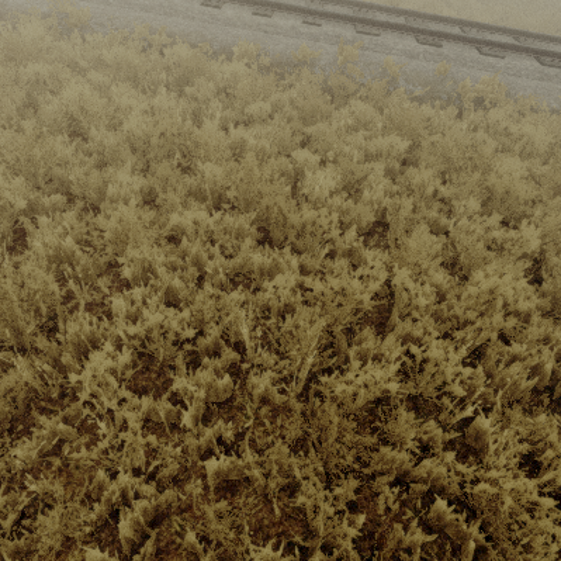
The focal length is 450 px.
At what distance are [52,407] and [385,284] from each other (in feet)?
11.0

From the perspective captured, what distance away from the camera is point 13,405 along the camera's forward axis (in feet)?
10.9

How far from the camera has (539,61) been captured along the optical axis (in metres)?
9.76

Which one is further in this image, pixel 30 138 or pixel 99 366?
pixel 30 138

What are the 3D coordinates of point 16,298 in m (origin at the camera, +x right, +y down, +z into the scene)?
(-1.95, 0.13, 3.37)

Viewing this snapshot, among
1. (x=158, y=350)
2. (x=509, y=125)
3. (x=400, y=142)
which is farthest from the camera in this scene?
(x=509, y=125)

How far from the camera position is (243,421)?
11.7 feet

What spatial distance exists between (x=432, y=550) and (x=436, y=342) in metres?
1.50

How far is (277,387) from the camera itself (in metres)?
3.62

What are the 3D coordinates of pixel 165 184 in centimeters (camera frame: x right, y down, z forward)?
(-132, -110, 518)

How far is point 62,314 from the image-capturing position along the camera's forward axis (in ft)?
12.4

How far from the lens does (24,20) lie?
7.92 metres

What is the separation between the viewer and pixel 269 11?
379 inches

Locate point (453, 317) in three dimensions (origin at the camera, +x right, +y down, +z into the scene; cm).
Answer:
(174, 36, 449)

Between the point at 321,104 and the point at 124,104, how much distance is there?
2884 mm

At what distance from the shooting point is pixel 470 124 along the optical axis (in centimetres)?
774

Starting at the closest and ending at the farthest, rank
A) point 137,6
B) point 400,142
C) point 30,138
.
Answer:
point 30,138
point 400,142
point 137,6

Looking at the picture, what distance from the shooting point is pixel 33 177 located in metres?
5.28

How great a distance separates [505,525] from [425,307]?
1947 mm

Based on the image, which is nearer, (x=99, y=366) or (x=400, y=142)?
(x=99, y=366)

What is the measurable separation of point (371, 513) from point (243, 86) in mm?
6065

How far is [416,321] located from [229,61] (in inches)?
254
